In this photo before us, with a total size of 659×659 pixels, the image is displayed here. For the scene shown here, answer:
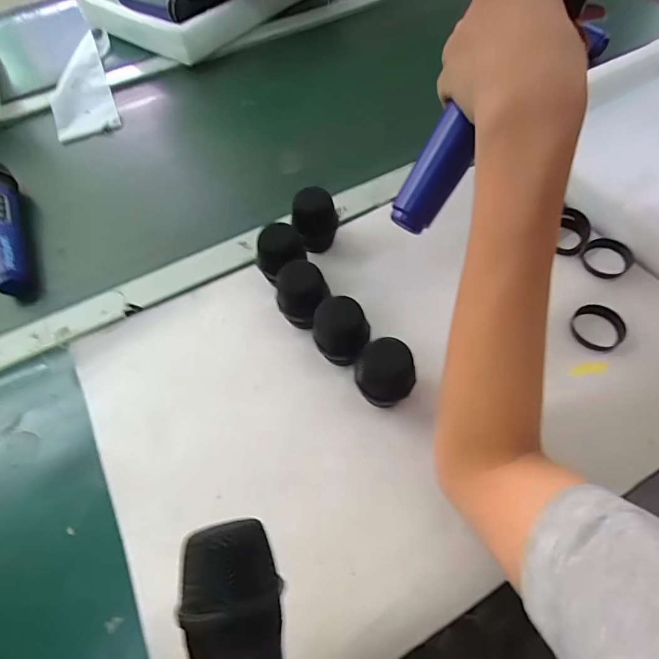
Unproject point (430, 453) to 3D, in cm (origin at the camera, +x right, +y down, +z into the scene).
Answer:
(8.0, 9.8, 33.1)

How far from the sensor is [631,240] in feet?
1.335

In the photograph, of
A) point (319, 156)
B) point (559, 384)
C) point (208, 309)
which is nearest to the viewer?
point (559, 384)

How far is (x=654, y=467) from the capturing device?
0.314 meters

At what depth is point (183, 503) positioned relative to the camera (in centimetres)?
32.0

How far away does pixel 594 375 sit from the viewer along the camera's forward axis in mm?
356

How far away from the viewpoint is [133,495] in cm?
32.4

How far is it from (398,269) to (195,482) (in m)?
0.264

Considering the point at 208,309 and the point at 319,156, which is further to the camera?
the point at 319,156

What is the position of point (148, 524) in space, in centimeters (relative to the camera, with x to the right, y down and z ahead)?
(-13.5, 14.5, 31.2)

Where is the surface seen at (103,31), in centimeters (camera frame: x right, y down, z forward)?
(-41.4, -54.5, 76.6)

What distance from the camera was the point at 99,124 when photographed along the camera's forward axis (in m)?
0.611

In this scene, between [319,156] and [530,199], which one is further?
[319,156]

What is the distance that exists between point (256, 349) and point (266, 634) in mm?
242

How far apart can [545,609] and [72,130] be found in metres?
0.739

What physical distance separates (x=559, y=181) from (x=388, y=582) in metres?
0.272

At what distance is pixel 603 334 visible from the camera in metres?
0.373

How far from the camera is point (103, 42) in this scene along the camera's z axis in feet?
2.559

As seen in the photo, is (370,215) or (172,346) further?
(370,215)

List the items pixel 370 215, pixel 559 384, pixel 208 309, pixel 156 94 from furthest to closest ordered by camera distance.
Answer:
pixel 156 94 → pixel 370 215 → pixel 208 309 → pixel 559 384

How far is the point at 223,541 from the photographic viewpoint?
0.201 metres

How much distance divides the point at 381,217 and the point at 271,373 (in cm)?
20.8

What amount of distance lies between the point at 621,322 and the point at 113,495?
0.448 metres
